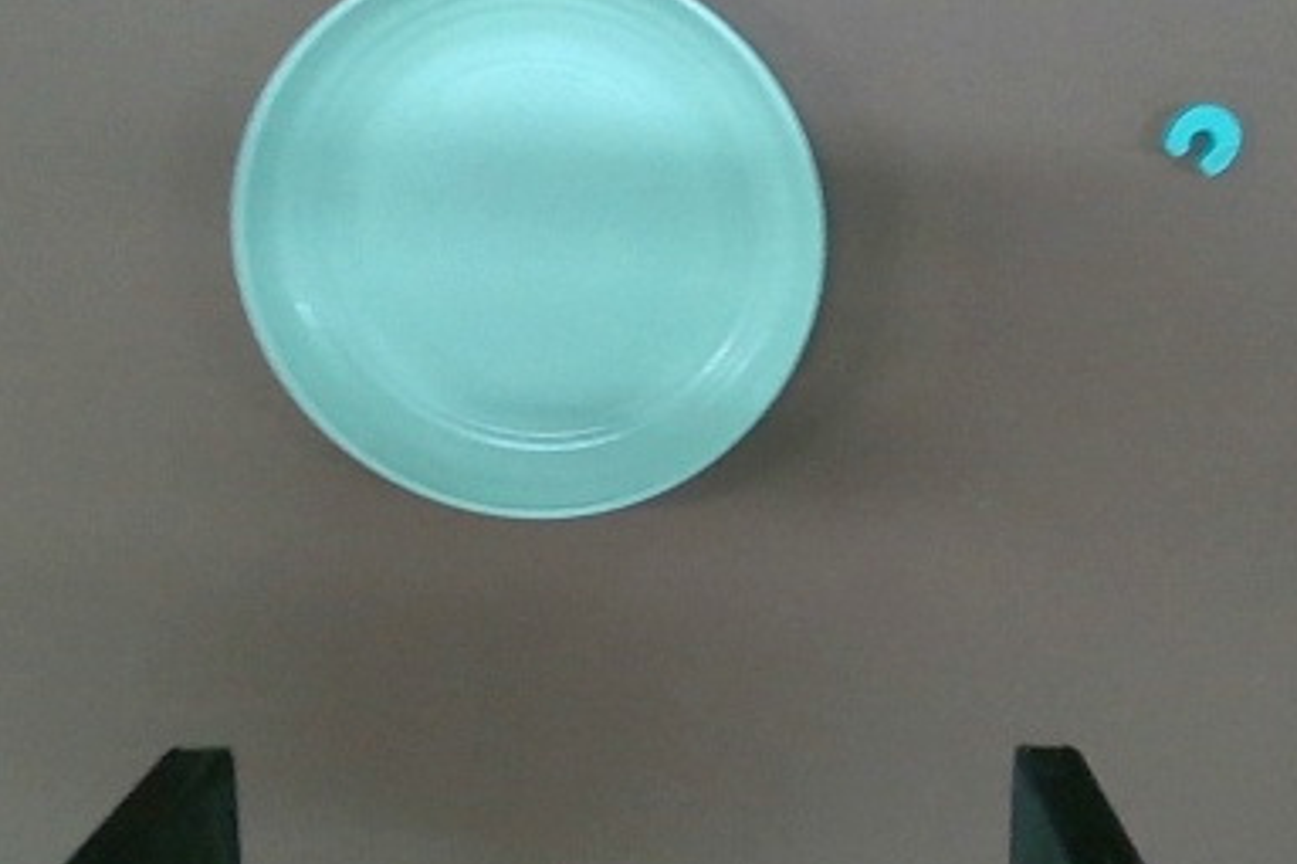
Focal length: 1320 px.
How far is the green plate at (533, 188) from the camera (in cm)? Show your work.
Actual span ≈ 19.7 cm
Opposite edges: (235, 232), (824, 232)
Apparent span = 824 - 235 = 589 px
Depth = focal length × actual span / apparent span = 1320 × 19.7 / 589 = 44.1 cm
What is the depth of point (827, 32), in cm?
44.6
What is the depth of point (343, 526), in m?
0.49
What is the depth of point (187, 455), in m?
0.49
